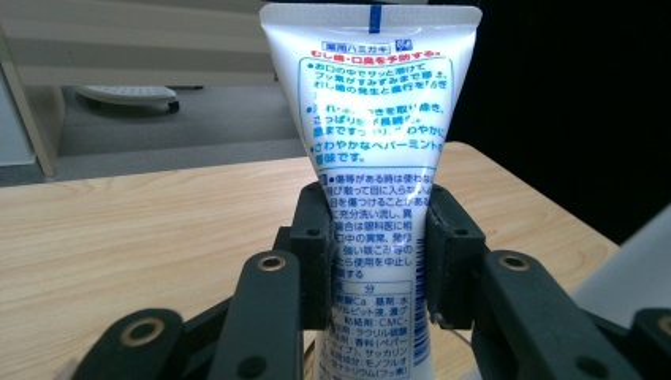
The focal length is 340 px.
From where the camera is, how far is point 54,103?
4.145 feet

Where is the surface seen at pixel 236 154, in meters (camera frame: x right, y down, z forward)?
(-0.404, -0.147, 1.401)

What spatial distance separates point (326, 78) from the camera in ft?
0.292

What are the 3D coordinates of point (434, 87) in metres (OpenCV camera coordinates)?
(0.025, -0.026, 0.088)

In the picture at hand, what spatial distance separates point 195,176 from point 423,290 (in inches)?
12.34

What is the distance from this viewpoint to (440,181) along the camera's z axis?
17.20 inches

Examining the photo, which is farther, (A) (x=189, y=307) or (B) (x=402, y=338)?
(A) (x=189, y=307)

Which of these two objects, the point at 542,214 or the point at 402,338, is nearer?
the point at 402,338

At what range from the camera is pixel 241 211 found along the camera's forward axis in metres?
0.321

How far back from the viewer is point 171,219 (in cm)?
29.5

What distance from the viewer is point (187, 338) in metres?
0.061

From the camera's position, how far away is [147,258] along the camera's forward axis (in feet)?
0.846

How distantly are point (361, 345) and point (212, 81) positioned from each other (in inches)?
50.75

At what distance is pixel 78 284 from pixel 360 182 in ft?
0.786

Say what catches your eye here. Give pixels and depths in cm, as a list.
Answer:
- toothpaste tube (372,135): 8.8 cm

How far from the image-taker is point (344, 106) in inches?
3.48

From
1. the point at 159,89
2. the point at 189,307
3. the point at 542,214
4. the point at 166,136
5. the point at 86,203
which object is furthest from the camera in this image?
the point at 159,89

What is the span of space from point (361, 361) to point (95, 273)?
233 millimetres
